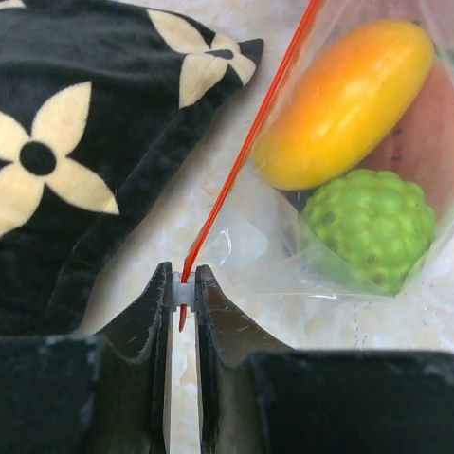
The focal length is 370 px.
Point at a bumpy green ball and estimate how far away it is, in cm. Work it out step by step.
Position in the image: (373, 217)
Edges: (322, 185), (424, 253)
Size in the image = √((424 − 322)² + (253 − 185)²) = 123 px
True size ≈ 6.7 cm
Distance from the camera = focal length × true size / size in the image = 370 × 6.7 / 123 = 20.2 cm
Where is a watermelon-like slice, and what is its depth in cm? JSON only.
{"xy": [447, 124], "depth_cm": 21.4}
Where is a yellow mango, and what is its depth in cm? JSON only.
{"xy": [353, 94], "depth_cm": 20.5}
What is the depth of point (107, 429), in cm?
3.6
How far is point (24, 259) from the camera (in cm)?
35.0
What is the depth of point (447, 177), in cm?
21.4
